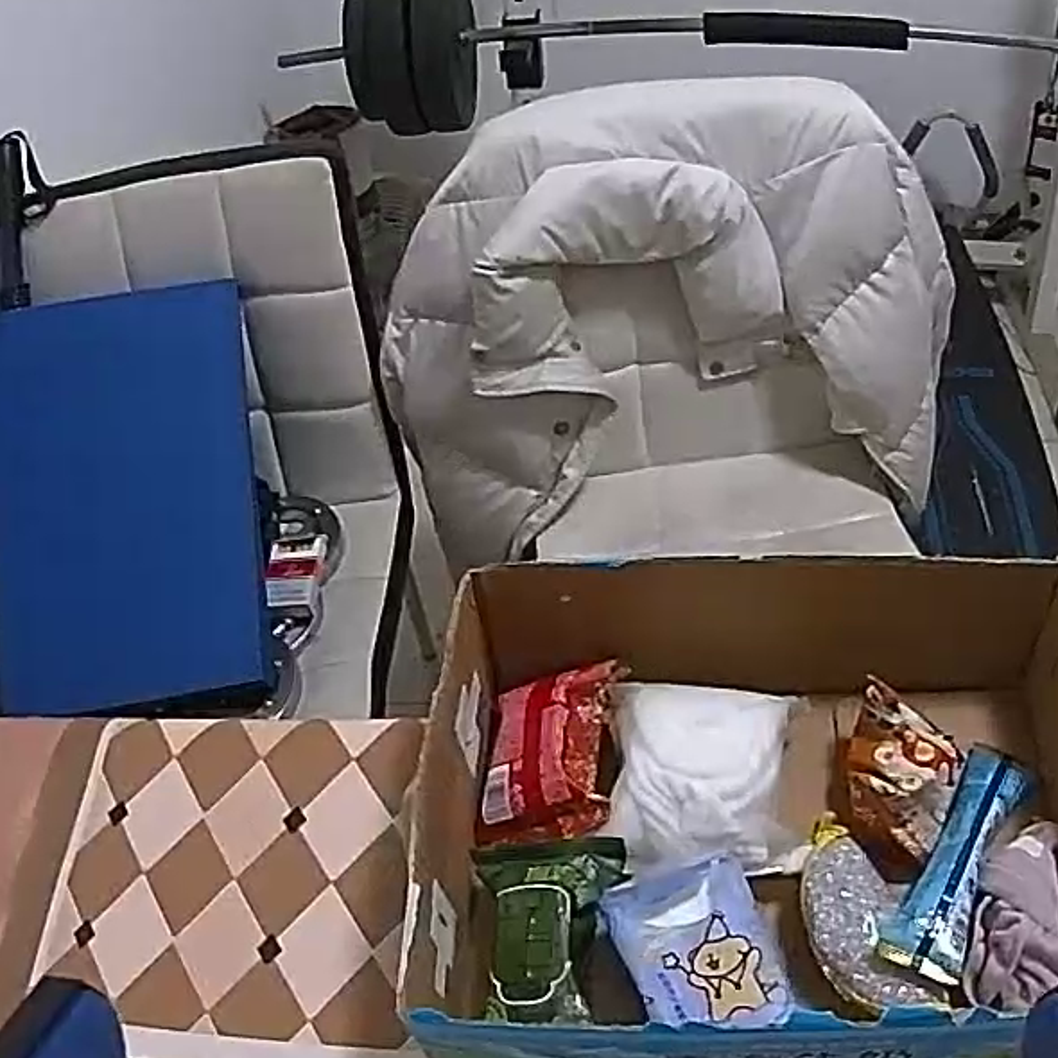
1. The blue bar wrapper or the white puffer jacket: which one is farther away from the camera? Answer in a sentence.
The white puffer jacket is further.
2. The mauve cloth or the red pack at (549, 750): which one is farther away from the camera? Answer in a sentence.
The red pack is further.
3. Estimate, in the real 3D scene, the distance from the green pack at (540, 929) to the blue bar wrapper at (962, 872). Answer in a sentence.
It comes to 20.8 centimetres.
4. Verify: width of the orange snack bag > 3 centimetres? Answer yes or no.
yes
5. How far is the light blue tissue pack at (702, 944) from me, looking through this camera? Tell me briefly.
49.9 centimetres.
6. How far away does the orange snack bag sit from the point where this was shot? Tell me briefly.
Approximately 54.6 centimetres.
